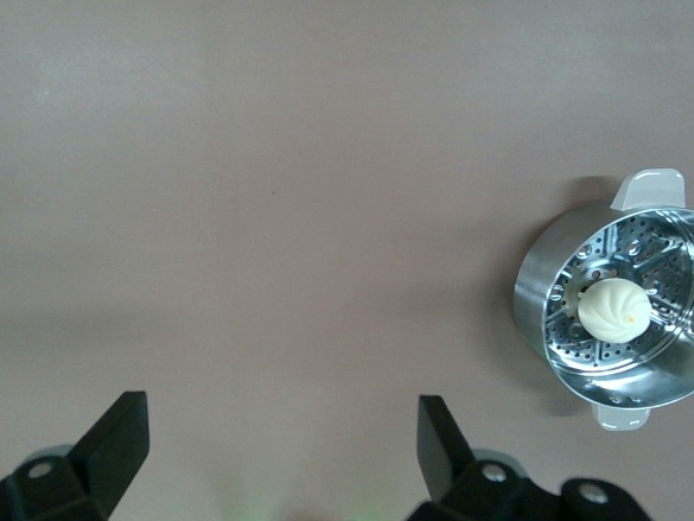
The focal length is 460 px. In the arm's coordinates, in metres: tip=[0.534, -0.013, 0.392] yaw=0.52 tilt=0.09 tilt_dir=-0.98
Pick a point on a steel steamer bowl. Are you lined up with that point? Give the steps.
Steel steamer bowl: at (577, 236)
Spot straight below the gripper: (303, 221)
Error right in the picture ≈ 0.297 m
Error up in the picture ≈ -0.009 m
Picture right, in the arm's axes = (cos(yaw), sin(yaw)) = (cos(0.52), sin(0.52)) = (0.868, 0.497)
Picture up, in the arm's axes = (-sin(yaw), cos(yaw)) = (-0.497, 0.868)
Move = error right × picture right + error up × picture up = 0.297 × (0.868, 0.497) + (-0.009) × (-0.497, 0.868) = (0.262, 0.140) m
New position = tip + move = (0.534, -0.013) + (0.262, 0.140) = (0.796, 0.127) m
Length of the move = √(0.262² + 0.140²) = 0.297 m
Lined up (within 0.02 m)? 0.297 ≥ 0.02, so no
